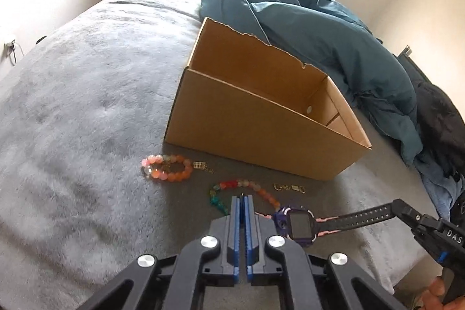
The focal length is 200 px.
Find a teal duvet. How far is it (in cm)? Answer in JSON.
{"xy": [303, 17], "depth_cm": 45.7}
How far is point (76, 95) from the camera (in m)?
0.213
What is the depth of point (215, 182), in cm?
25.1
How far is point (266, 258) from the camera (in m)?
0.073
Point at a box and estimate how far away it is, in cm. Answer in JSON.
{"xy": [260, 118], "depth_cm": 21.8}
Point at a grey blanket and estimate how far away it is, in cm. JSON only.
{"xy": [75, 131], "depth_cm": 18.9}
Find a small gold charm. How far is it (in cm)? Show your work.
Location: (200, 165)
Endpoints: (192, 163), (213, 169)
Apparent size = √((213 − 192)² + (169 − 163)²) = 22 px
Actual size ≈ 2.8 cm
Distance from the camera = focal length × actual size ÷ apparent size = 200 × 2.8 ÷ 22 = 25.5 cm
